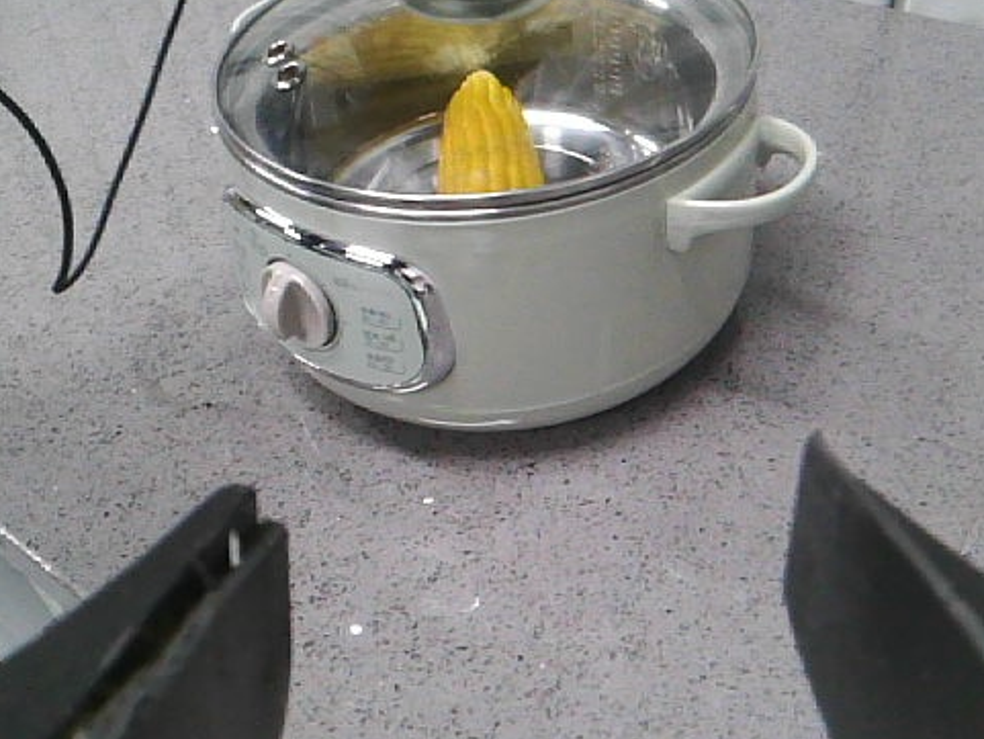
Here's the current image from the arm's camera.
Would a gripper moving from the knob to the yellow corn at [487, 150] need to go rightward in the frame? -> Yes.
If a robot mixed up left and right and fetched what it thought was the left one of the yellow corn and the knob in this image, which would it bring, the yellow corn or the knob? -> The yellow corn.
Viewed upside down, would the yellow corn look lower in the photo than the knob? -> Yes.
